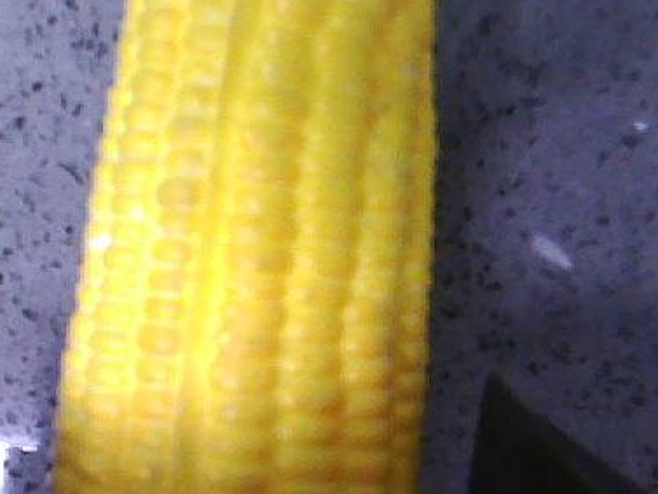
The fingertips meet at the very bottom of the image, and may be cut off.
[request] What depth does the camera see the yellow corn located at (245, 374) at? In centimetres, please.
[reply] Approximately 10.3 cm.
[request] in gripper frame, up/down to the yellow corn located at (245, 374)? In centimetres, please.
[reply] 2.0 cm up in the wrist view.
